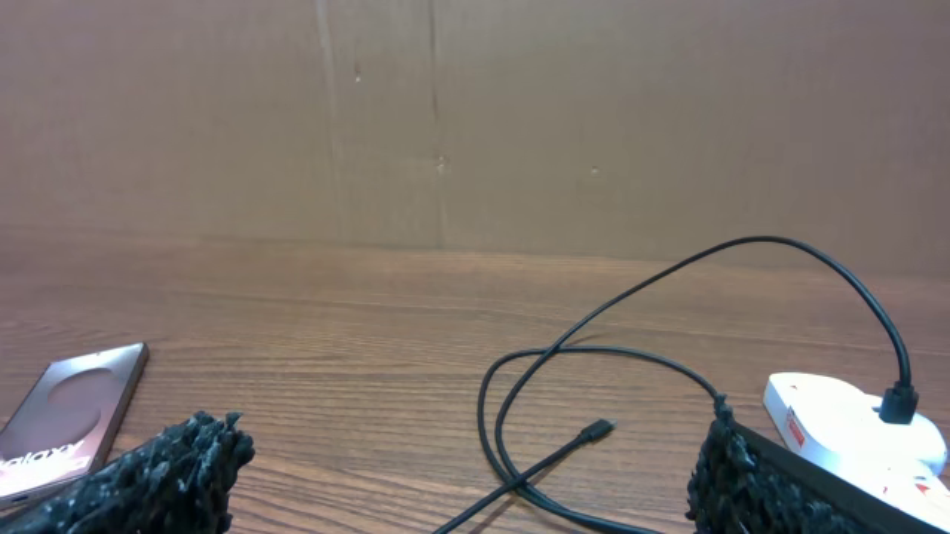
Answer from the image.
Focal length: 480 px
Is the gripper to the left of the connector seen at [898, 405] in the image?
yes

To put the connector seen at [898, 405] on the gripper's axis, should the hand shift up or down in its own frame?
You'd move down.

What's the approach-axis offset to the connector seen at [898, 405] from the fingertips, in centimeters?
13.7 cm ahead.

